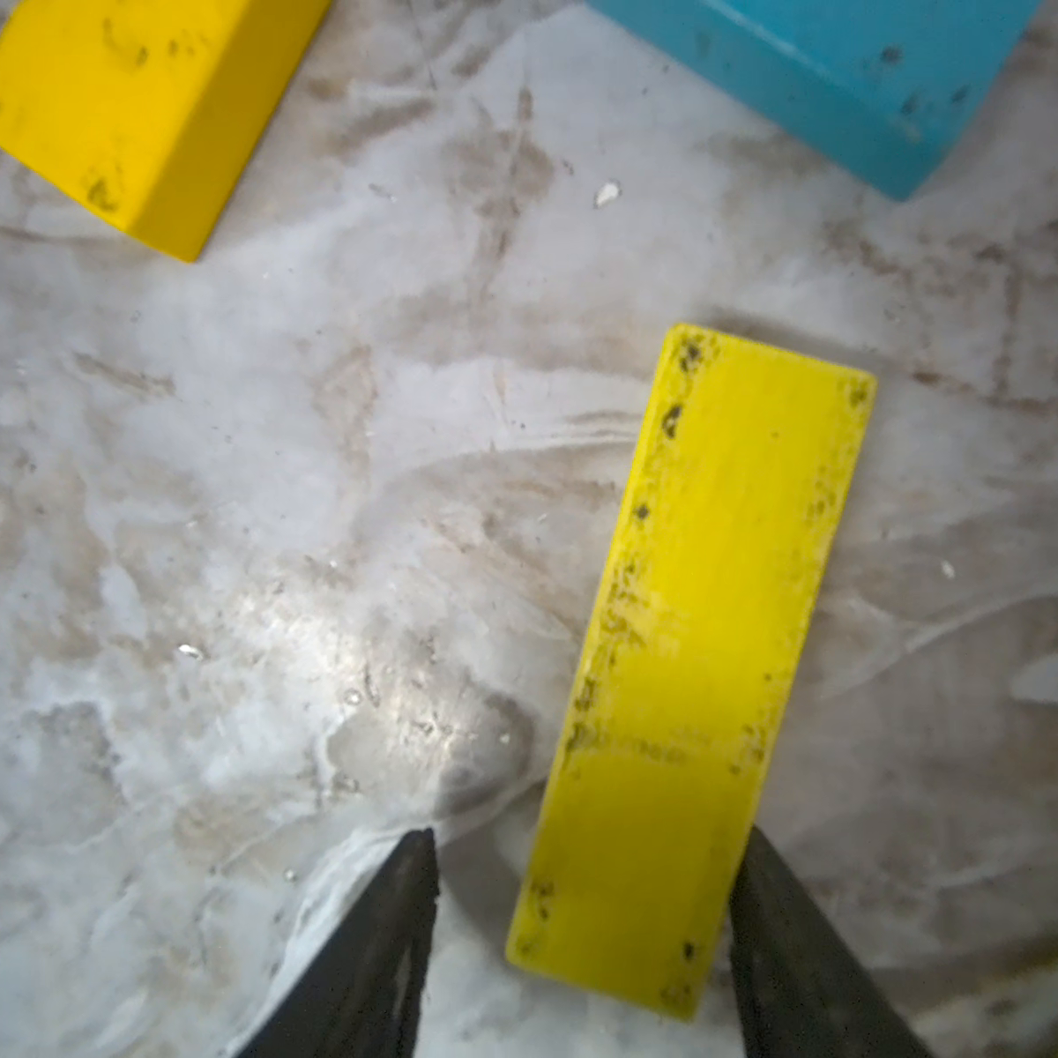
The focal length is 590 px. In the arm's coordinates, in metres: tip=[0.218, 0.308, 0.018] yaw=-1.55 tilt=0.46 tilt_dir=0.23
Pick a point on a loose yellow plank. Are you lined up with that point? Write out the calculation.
Loose yellow plank: pixel (703, 659)
Spot straight below the gripper: (586, 864)
Error right in the image ≈ 0.017 m
Error up in the image ≈ 0.034 m
Image right, in the arm's axes = (cos(yaw), sin(yaw)) = (cos(-1.55), sin(-1.55)) = (0.021, -1.000)
Image up, in the arm's axes = (-sin(yaw), cos(yaw)) = (1.000, 0.021)
Move = error right · image right + error up · image up = 0.017 · (0.021, -1.000) + 0.034 · (1.000, 0.021) = (0.034, -0.016) m
Target = tip + move = (0.218, 0.308) + (0.034, -0.016) = (0.252, 0.292) m
Distance to move = √(0.034² + (-0.016)²) = 0.038 m
Lined up (within 0.02 m)? 0.038 ≥ 0.02, so no
